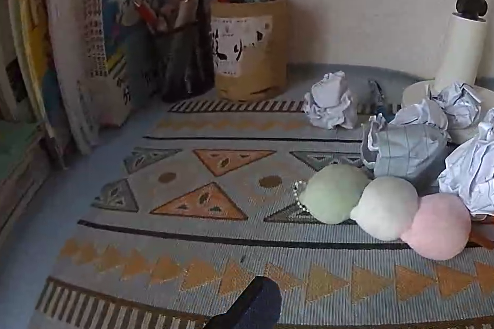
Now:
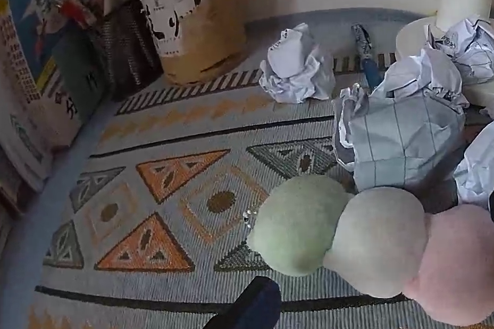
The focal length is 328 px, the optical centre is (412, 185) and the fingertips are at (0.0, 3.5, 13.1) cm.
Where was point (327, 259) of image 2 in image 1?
[353, 212]
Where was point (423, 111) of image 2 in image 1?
[422, 131]
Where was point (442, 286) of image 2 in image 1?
[426, 238]
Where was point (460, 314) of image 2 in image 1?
[437, 252]
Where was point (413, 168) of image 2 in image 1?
[413, 166]
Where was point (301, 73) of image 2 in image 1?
[336, 105]
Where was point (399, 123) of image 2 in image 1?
[407, 135]
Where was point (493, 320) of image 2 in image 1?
[459, 267]
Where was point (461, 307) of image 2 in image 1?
[438, 251]
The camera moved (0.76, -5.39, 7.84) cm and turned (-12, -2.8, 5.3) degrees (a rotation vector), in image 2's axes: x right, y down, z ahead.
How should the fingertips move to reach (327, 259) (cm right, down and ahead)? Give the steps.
Match in image 1: (353, 212)
Lens distortion: small
With the camera's turn undone = (353, 212) rotated by (12, 2.8, -5.3) degrees = (369, 148)
Disparity in y = 148 - 259 = -111 px
Pixels from centre = 148 - 185 = -37 px
Depth = (focal length * move down - pixels from centre * move ahead) / disparity = (328 * (-5.39) - (-37) * 7.84) / (-111) = (-1767.92 - (-290.08)) / (-111) = -1477.84 / (-111) = 13.3 cm
Right of the camera ≈ -3.6 cm
Down from the camera ≈ 3.1 cm
Offset = (right, down, depth) - fingertips = (-3.6, 3.1, 13.3) - (0.0, 3.5, 13.1) = (-3.6, -0.4, 0.2) cm
Would the fingertips close on that exact spot? maybe
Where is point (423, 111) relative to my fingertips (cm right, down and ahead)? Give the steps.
Match in image 1: (422, 131)
Lens distortion: small
With the camera's turn undone = (422, 131) rotated by (12, 2.8, -5.3) degrees = (431, 55)
Disparity in y = 55 - 111 = -56 px
Pixels from centre = 55 - 185 = -130 px
Depth = (focal length * move down - pixels from centre * move ahead) / disparity = (328 * (-5.39) - (-130) * 7.84) / (-56) = (-1767.92 - (-1019.2)) / (-56) = -748.72 / (-56) = 13.4 cm
Right of the camera = (x - centre x) * depth / focal length = (423 - 412) * 13.4 / 328 = 0.4 cm
Down from the camera = (y - centre y) * depth / focal length = (111 - 185) * 13.4 / 328 = -3.0 cm
Offset = (right, down, depth) - fingertips = (0.4, -3.0, 13.4) - (0.0, 3.5, 13.1) = (0.4, -6.5, 0.3) cm
Would the fingertips close on that exact spot? no
